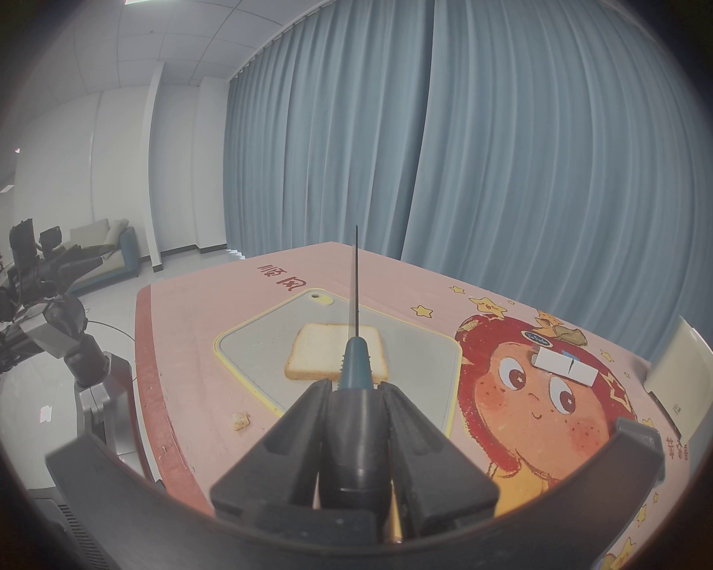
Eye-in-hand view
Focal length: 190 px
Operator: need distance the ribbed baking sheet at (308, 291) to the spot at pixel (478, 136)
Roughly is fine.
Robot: Not in view.
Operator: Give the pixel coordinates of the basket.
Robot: No basket in view.
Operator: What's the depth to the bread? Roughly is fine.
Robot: 19 cm.
